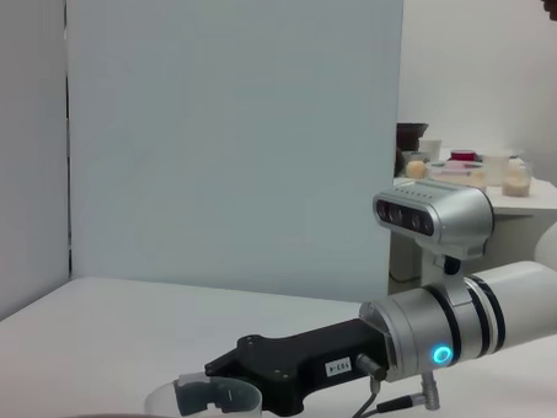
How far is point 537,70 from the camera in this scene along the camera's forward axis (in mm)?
2472

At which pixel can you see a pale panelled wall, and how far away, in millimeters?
(235, 79), 865 millimeters

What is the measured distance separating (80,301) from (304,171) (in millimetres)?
299

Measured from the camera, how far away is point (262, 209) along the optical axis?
2.937 feet

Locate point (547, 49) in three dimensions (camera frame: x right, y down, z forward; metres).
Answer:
(0.853, -0.509, 2.451)

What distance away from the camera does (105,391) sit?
0.63 m

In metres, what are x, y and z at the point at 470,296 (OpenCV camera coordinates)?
(0.125, 0.057, 0.507)

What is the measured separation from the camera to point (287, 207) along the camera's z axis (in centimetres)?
89.0

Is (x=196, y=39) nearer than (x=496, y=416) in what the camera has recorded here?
No

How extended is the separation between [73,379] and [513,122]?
2.15 metres

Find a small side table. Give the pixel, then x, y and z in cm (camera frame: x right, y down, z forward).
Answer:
[520,203], at (56.0, -1.4, 179.8)

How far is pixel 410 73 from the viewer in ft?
8.38

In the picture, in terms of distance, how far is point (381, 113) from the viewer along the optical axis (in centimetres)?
85.0

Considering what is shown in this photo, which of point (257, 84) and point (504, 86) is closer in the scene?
point (257, 84)

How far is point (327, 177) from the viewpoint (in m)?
0.88

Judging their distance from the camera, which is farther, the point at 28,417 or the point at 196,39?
the point at 196,39

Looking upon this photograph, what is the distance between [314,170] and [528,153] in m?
1.84

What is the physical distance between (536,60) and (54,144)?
196.7cm

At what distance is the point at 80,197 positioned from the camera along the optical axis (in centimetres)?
92.7
